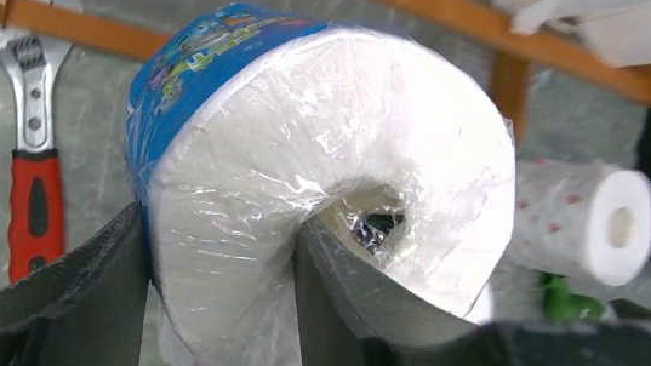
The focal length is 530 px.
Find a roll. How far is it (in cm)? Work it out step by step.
Position in the image: (587, 205)
Endpoints: (577, 277), (590, 163)
Size in the image = √((590 − 577)² + (277 − 163)²) = 115 px
Real size ≈ 10.5 cm
Distance = focal length × real size ÷ size in the image = 530 × 10.5 ÷ 115 = 48.4 cm
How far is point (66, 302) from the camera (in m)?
0.079
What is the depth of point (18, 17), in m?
0.338
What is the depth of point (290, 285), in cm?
14.0
